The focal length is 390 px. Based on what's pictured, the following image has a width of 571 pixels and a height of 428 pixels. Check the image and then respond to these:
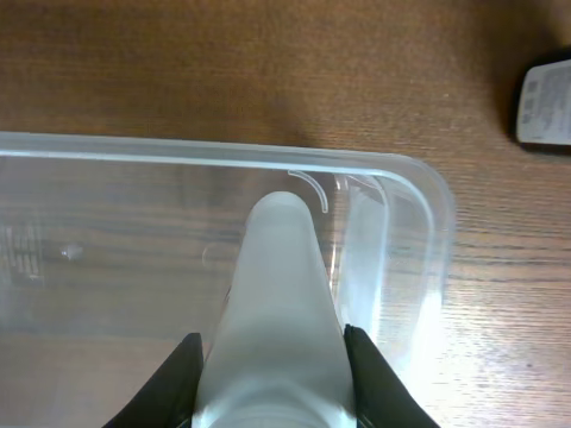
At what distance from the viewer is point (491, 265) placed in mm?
233

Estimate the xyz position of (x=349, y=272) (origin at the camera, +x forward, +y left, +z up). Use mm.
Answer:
(226, -36, -34)

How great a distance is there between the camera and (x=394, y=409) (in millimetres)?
64

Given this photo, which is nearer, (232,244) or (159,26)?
(159,26)

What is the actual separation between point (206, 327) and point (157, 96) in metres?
0.135

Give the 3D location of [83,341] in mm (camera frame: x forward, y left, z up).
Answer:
(224, 123, -78)

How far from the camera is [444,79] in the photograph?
0.674 feet

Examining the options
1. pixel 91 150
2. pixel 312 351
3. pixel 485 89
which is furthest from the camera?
pixel 485 89

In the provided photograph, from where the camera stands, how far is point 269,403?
0.069 m

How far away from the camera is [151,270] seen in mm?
217

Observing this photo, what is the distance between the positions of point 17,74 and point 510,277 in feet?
0.969

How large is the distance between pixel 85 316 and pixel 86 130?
0.110 m

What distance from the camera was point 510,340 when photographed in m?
0.245

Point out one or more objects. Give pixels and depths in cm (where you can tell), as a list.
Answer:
- container (56, 150): 10.3 cm
- white bottle (280, 262)

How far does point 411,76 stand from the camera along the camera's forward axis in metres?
0.204

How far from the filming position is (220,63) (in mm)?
194

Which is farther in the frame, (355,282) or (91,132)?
(355,282)

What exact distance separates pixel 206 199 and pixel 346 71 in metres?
0.100
